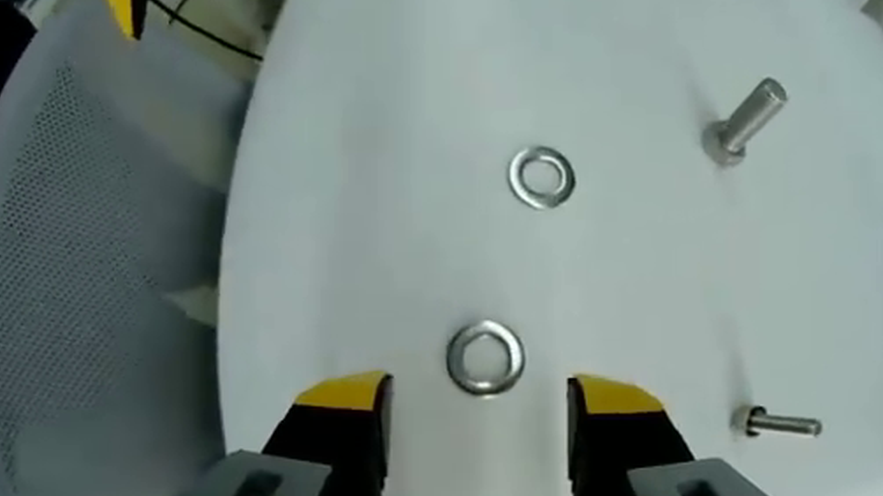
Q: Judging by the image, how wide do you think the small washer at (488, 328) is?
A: Looks like 3.5 cm.
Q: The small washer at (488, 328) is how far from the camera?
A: 16.3 cm.
